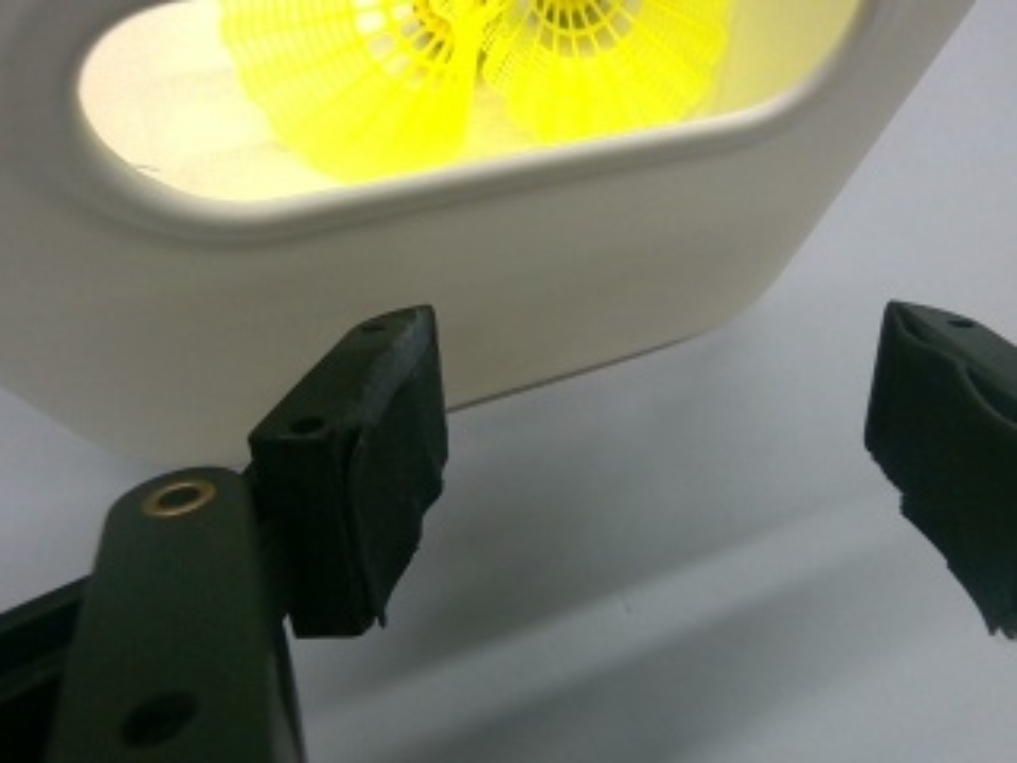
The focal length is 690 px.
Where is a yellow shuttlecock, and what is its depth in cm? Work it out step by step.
Position in the image: (354, 68)
Opposite edges: (246, 90), (471, 90)
Span in pixels = 471 - 246 = 225 px
Real span ≈ 6.1 cm
Distance from the camera = focal length * real span / span in pixels = 690 * 6.1 / 225 = 18.7 cm
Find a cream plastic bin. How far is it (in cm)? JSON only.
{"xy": [144, 303], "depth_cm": 8.8}
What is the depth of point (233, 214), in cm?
7.8
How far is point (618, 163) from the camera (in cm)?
9.7
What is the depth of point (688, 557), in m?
0.155
